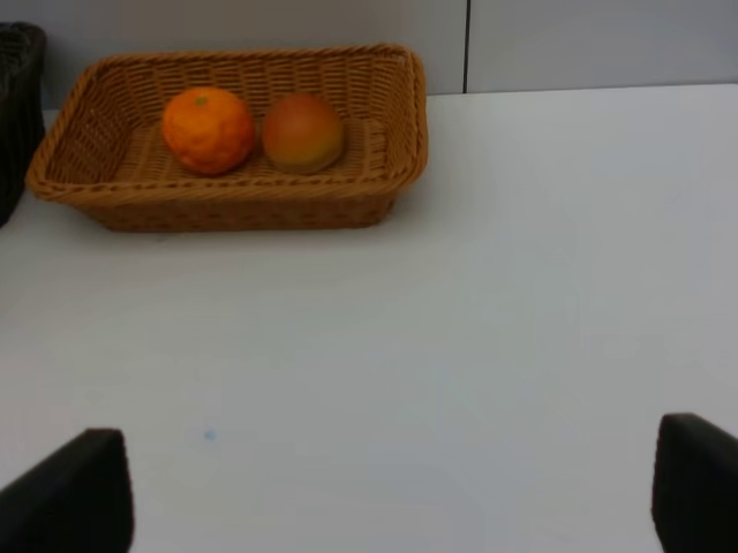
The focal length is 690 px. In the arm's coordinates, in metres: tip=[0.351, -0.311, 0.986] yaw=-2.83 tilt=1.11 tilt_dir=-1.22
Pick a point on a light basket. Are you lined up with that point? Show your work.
Light basket: at (231, 207)
Going straight down, the gripper lands: below the image
Gap right in the image ≈ -0.126 m
Gap up in the image ≈ 0.334 m
Image right, in the arm's axes = (cos(yaw), sin(yaw)) = (cos(-2.83), sin(-2.83)) = (-0.952, -0.307)
Image up, in the arm's axes = (-sin(yaw), cos(yaw)) = (0.307, -0.952)
Move = gap right × image right + gap up × image up = -0.126 × (-0.952, -0.307) + 0.334 × (0.307, -0.952) = (0.222, -0.279) m
Target = tip + move = (0.351, -0.311) + (0.222, -0.279) = (0.573, -0.590) m
Distance to move = √(0.222² + (-0.279)²) = 0.357 m
Lined up (within 0.02 m)? 0.357 ≥ 0.02, so no
